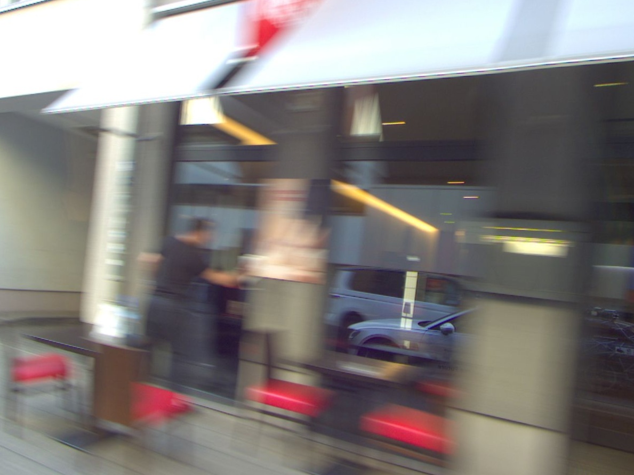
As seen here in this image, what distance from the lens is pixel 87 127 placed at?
450 centimetres

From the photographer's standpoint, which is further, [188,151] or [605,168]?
[188,151]

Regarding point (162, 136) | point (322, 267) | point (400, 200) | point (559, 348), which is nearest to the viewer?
point (559, 348)

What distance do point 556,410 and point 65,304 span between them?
26.4ft

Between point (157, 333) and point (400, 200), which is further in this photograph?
point (400, 200)

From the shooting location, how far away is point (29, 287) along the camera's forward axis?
8.23m

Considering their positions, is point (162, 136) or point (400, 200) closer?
point (162, 136)

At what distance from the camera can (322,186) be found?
14.3 feet

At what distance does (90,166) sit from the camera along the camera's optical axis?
9225 mm

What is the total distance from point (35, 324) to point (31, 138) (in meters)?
2.84

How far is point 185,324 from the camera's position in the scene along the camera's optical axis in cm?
450

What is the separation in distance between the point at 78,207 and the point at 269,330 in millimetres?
6079

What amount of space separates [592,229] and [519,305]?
0.67 m

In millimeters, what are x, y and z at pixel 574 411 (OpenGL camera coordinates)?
(1727, -1141, -3634)

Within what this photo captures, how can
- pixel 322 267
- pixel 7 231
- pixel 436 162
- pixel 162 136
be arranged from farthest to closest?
pixel 7 231, pixel 162 136, pixel 322 267, pixel 436 162

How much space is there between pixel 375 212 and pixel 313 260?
778 cm

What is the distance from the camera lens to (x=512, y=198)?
12.3 feet

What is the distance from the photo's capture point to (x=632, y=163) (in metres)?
3.60

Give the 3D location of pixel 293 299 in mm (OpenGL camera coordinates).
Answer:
(-207, -498, -4377)

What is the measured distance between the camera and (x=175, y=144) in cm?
534

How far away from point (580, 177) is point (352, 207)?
7.25 metres

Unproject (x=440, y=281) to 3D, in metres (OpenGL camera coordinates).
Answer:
(3.23, -1.14, -14.20)

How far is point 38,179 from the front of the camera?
8.29 m
